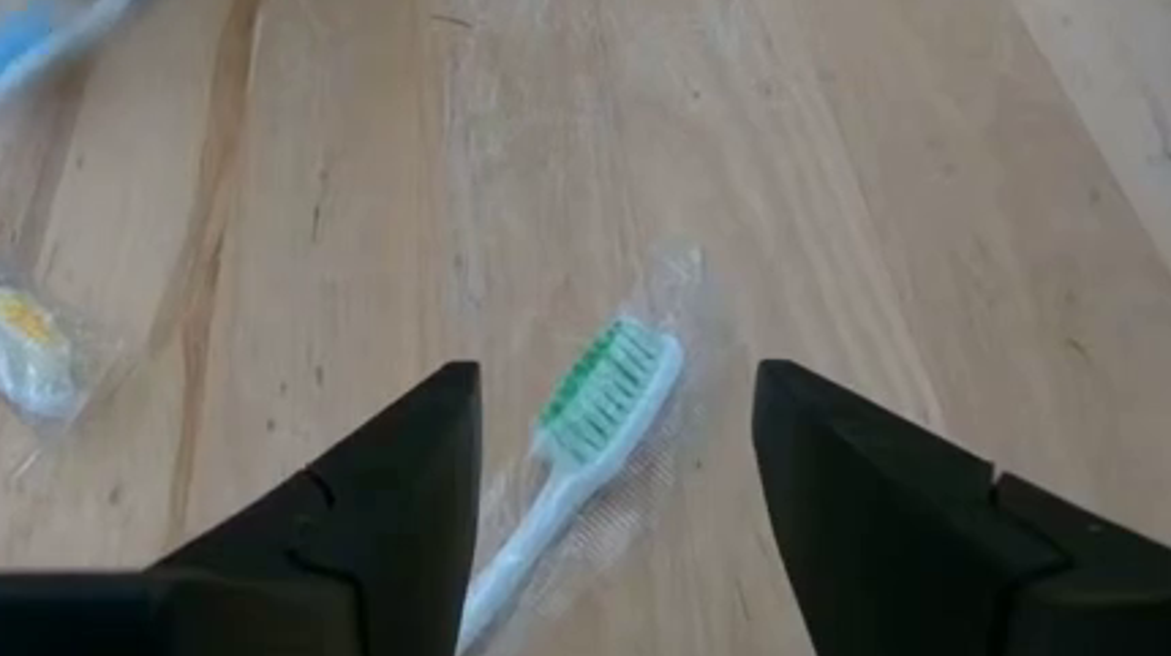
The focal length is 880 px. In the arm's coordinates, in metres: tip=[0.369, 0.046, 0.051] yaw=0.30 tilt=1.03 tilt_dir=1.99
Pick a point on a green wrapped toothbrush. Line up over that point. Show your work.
Green wrapped toothbrush: at (584, 431)
Going straight down, the gripper lands at: (655, 537)
Offset right in the image ≈ -0.011 m
Offset up in the image ≈ 0.016 m
Image right, in the arm's axes = (cos(yaw), sin(yaw)) = (cos(0.30), sin(0.30)) = (0.955, 0.296)
Image up, in the arm's axes = (-sin(yaw), cos(yaw)) = (-0.296, 0.955)
Move = offset right × image right + offset up × image up = -0.011 × (0.955, 0.296) + 0.016 × (-0.296, 0.955) = (-0.015, 0.012) m
Goal = tip + move = (0.369, 0.046) + (-0.015, 0.012) = (0.354, 0.058) m
Distance to move = √((-0.015)² + 0.012²) = 0.019 m
Lined up already (within 0.02 m)? 0.019 < 0.02, so yes
